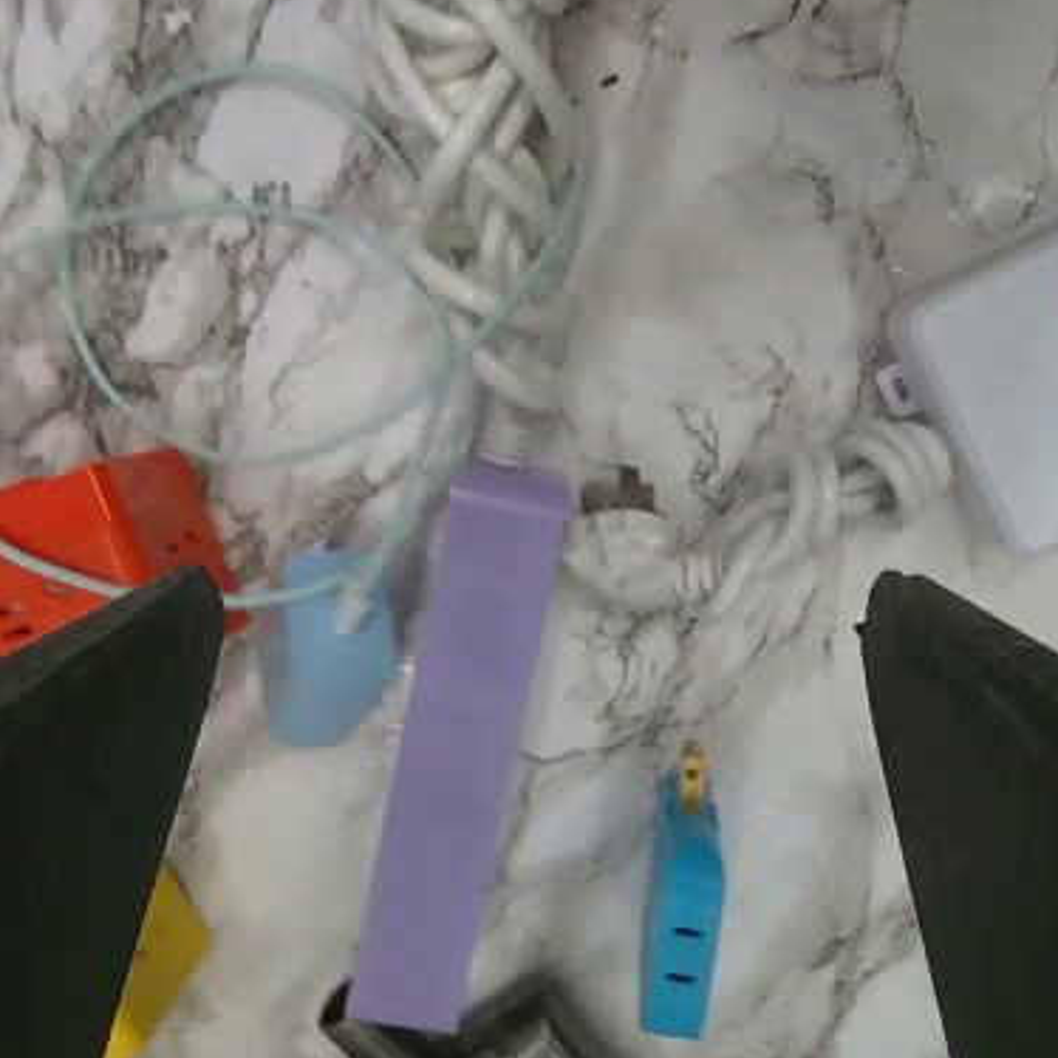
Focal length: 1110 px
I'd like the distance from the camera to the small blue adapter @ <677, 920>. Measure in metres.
0.283 metres
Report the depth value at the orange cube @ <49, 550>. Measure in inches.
11.0 inches
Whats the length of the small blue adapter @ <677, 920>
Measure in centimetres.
7.4 centimetres
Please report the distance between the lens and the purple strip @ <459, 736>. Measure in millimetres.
282 millimetres
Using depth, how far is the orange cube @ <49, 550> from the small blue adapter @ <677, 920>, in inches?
7.3 inches
